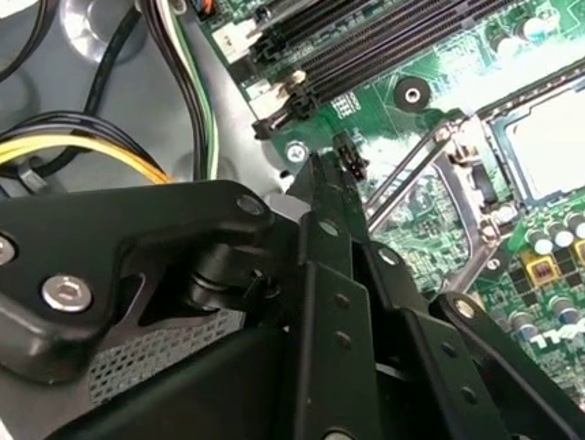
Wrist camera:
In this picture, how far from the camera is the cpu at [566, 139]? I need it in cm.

The cpu at [566, 139] appears at a camera distance of 17.8 cm.

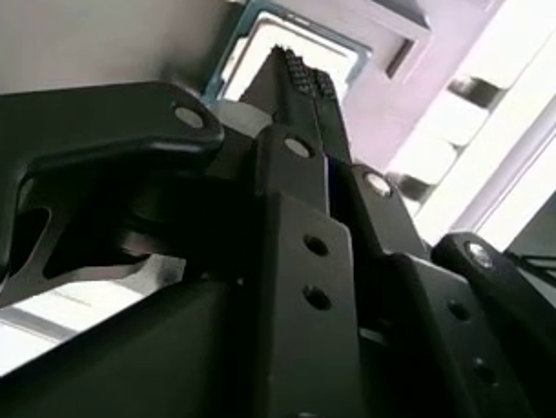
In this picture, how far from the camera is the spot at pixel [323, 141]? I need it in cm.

The spot at pixel [323, 141] appears at a camera distance of 13.8 cm.

